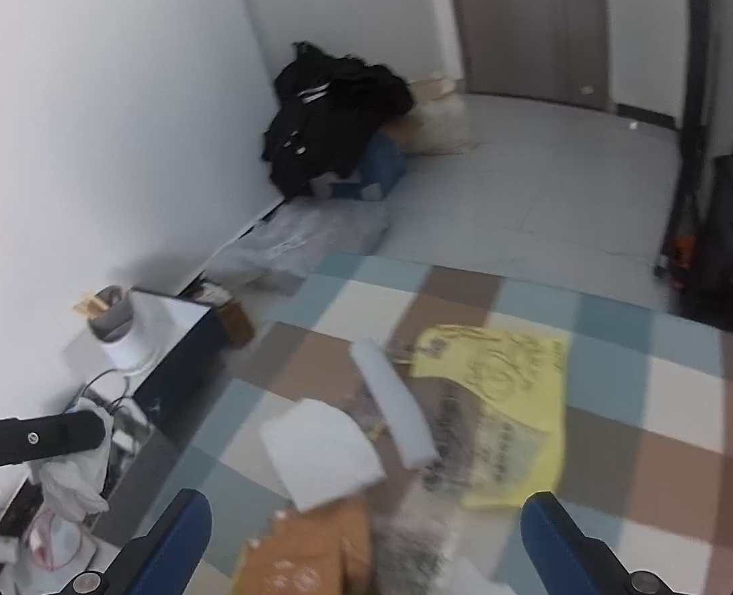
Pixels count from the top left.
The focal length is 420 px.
camera-to-spot at pixel (259, 67) distance	112.3 cm
camera-to-flat white napkin seen at (321, 454) distance	23.1 cm
the spot at pixel (428, 68) z-depth	203.4 cm
depth at the yellow printed bag seen at (499, 410)	23.8 cm
the spot at pixel (516, 138) depth beyond the white tube-like wrapper seen at (392, 407)	139.2 cm
camera depth of the tan padded packet seen at (301, 575)	17.3 cm
